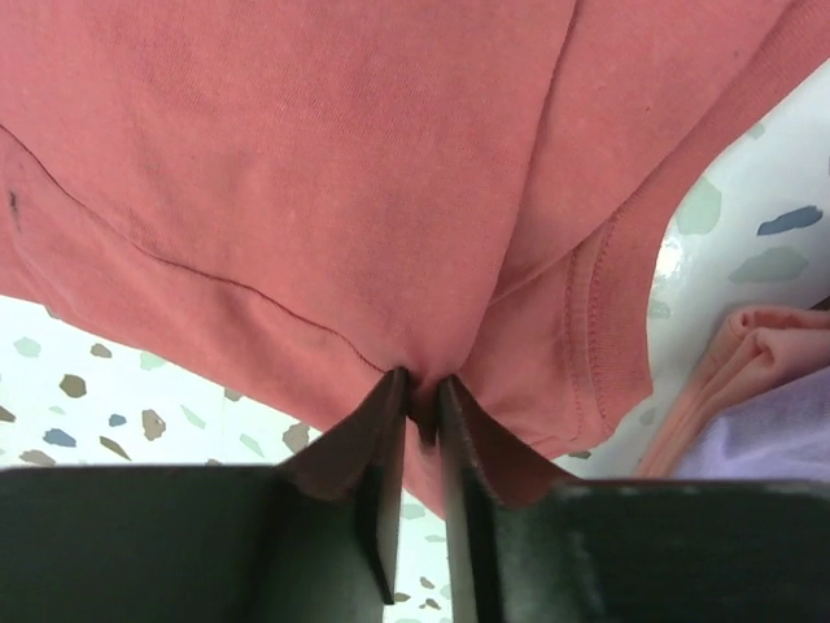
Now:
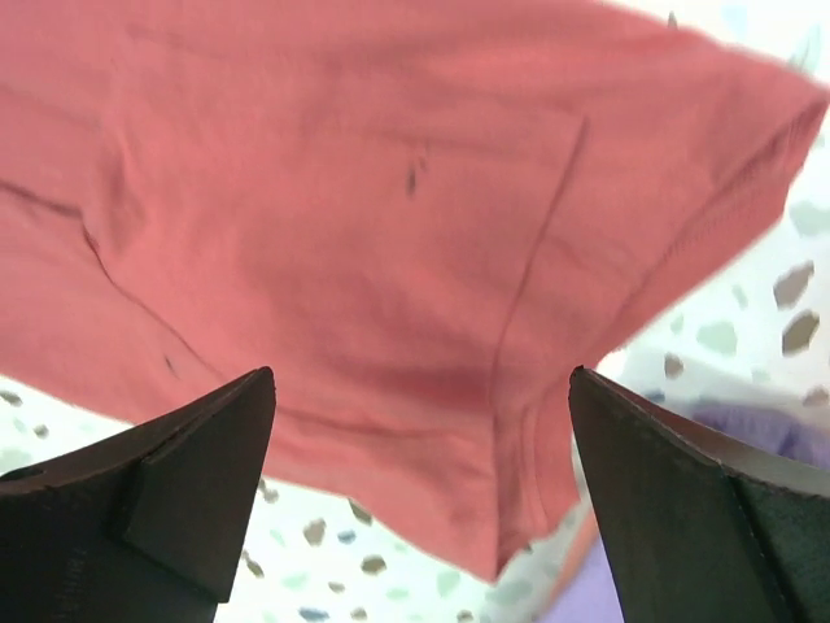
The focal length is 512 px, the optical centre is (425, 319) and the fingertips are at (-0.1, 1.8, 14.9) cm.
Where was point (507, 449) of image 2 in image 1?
[546, 319]
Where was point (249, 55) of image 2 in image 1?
out of view
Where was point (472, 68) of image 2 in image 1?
out of view
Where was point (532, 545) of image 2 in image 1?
[587, 450]
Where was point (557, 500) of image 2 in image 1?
[618, 395]
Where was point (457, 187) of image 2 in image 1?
out of view
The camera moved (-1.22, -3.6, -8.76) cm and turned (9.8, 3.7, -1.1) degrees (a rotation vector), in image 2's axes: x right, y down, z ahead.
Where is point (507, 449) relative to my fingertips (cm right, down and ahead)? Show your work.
In image 1: (546, 319)
Lens distortion: small
With the camera's turn undone = (546, 319) rotated by (-9.8, -3.7, 1.1) degrees = (512, 409)
Shift in y = 409 - 449 = -40 px
Pixels from centre = 409 - 319 = 90 px
Depth = (focal length * move down - pixels from centre * move ahead) / shift = (512 * (-3.6) - 90 * (-8.76)) / (-40) = (-1843.2 - (-788.4)) / (-40) = -1054.8 / (-40) = 26.4 cm
Right of the camera = (x - centre x) * depth / focal length = (507 - 425) * 26.4 / 512 = 4.2 cm
Down from the camera = (y - centre y) * depth / focal length = (449 - 319) * 26.4 / 512 = 6.7 cm
Offset = (right, down, depth) - fingertips = (4.2, 6.7, 26.4) - (-0.1, 1.8, 14.9) = (4.3, 4.9, 11.5) cm
Is that point where the fingertips would close? no
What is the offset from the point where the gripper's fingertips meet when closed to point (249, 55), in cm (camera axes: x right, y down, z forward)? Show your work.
In image 1: out of view, so can't triangulate
Depth ≈ 21.0 cm
Right of the camera ≈ -7.3 cm
Down from the camera ≈ -11.0 cm
Offset = (right, down, depth) - fingertips = (-7.3, -11.0, 21.0) - (-0.1, 1.8, 14.9) = (-7.2, -12.8, 6.1) cm
Is that point where the fingertips would close? no
